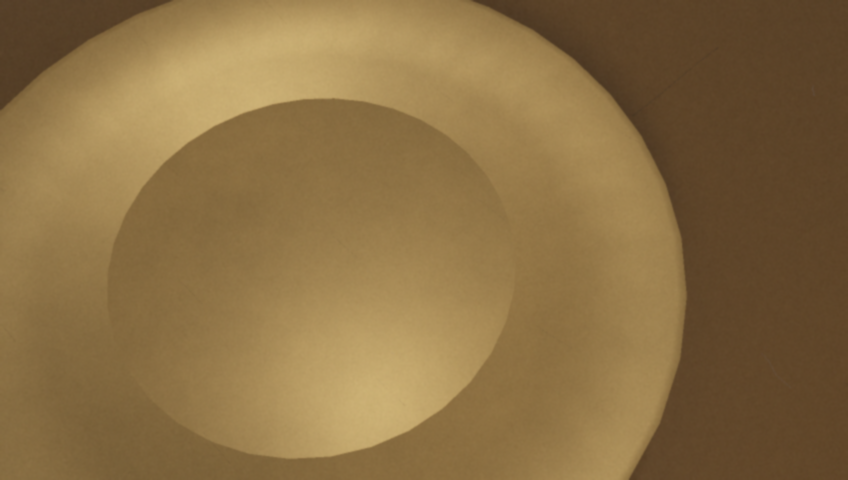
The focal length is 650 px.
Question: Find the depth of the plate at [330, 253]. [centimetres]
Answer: 24.7 cm

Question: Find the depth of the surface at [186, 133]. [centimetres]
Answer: 27.2 cm

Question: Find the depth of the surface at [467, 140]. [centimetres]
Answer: 27.4 cm

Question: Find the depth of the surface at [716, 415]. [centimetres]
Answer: 22.4 cm

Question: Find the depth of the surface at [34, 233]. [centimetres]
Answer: 23.8 cm

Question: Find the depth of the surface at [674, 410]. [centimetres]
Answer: 22.4 cm

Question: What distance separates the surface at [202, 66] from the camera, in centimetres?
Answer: 28.1 cm

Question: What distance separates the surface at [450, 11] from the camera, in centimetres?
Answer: 28.8 cm

